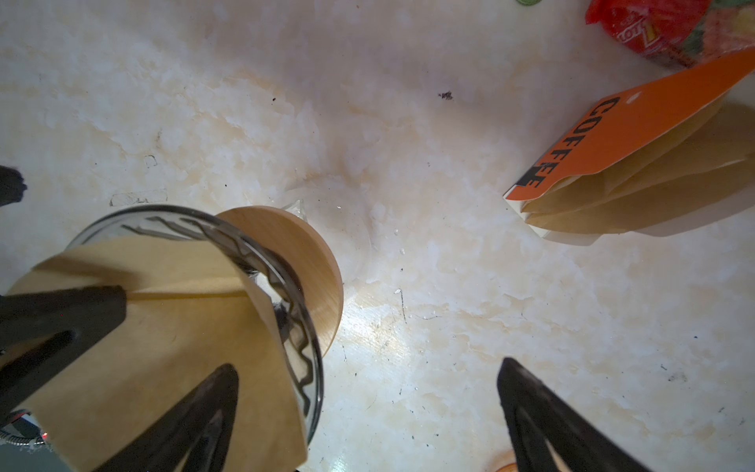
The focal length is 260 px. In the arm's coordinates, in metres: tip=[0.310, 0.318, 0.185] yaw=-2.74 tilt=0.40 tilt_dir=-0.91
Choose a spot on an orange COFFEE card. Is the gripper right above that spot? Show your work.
Orange COFFEE card: at (636, 124)
Where the gripper would land: (383, 262)
Offset right in the picture: about 0.162 m
Offset up in the picture: about 0.102 m
Picture right, in the arm's axes = (cos(yaw), sin(yaw)) = (cos(-2.74), sin(-2.74)) = (-0.920, -0.391)
Picture up, in the arm's axes = (-sin(yaw), cos(yaw)) = (0.391, -0.920)
Move = offset right * picture right + offset up * picture up = 0.162 * (-0.920, -0.391) + 0.102 * (0.391, -0.920) = (-0.109, -0.157) m
New position = tip + move = (0.310, 0.318) + (-0.109, -0.157) = (0.201, 0.161) m
Length of the move = sqrt((-0.109)^2 + (-0.157)^2) = 0.191 m
Lined up (within 0.02 m)? 0.191 >= 0.02, so no
